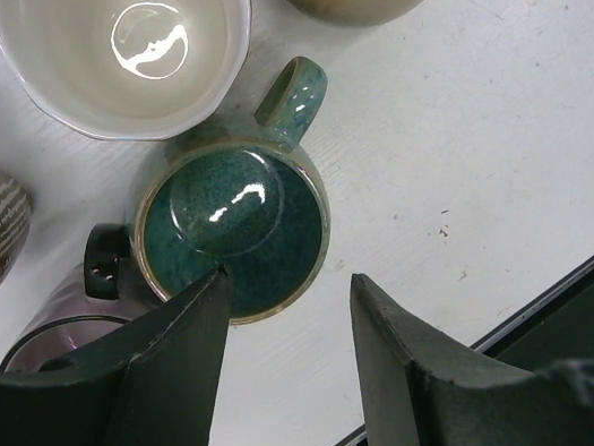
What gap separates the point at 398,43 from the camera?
282 mm

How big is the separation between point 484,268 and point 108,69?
0.300 meters

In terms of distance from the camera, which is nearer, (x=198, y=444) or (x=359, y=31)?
(x=198, y=444)

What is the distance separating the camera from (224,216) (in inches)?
11.14

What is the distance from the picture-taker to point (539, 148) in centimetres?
32.7

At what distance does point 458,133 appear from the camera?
309mm

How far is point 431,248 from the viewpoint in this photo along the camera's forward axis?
33.3 cm

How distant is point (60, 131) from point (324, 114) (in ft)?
0.515

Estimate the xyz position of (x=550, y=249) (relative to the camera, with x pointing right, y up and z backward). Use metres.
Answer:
(0.207, -0.022, -0.358)

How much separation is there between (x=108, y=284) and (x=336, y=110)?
17.1 centimetres

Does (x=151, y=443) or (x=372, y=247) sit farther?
(x=372, y=247)

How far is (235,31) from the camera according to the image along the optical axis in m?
0.161

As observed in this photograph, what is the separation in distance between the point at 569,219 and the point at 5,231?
38.3cm

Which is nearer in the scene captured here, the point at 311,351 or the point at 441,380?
the point at 441,380

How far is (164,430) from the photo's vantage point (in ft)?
0.274

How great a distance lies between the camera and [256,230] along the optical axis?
0.289 metres

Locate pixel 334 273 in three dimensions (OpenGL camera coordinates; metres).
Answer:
(0.027, -0.036, -0.322)

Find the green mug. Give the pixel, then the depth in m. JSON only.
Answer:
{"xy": [232, 231], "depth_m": 0.286}
